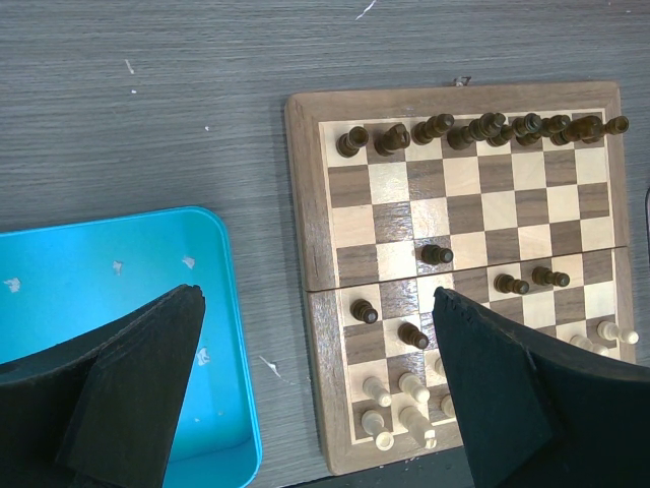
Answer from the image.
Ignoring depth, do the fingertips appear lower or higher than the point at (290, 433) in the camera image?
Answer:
Higher.
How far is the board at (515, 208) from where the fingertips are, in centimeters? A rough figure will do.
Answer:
Approximately 24 centimeters.
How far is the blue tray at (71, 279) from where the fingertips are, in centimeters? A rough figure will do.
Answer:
Approximately 22 centimeters.
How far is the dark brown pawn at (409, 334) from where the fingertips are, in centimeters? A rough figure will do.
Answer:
Approximately 17 centimeters.
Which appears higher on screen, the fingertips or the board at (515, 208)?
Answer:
The board at (515, 208).
